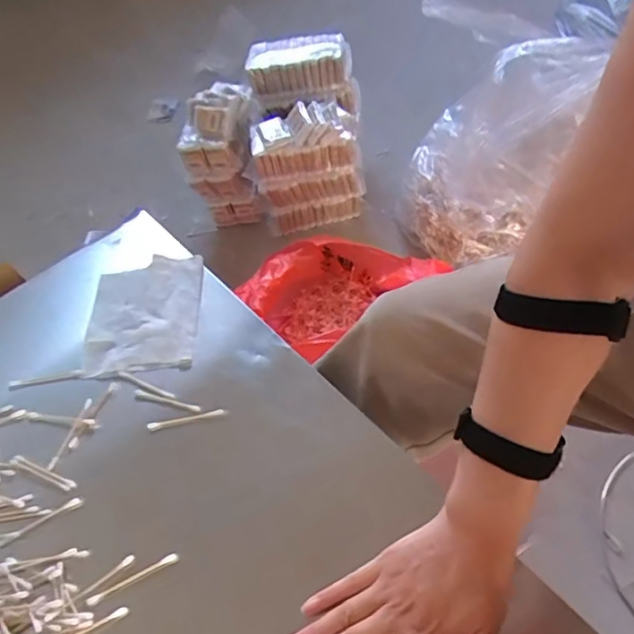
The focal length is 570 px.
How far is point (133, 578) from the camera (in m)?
0.456
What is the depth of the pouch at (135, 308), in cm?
62.2
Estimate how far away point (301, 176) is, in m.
1.184
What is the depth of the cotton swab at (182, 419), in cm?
53.2
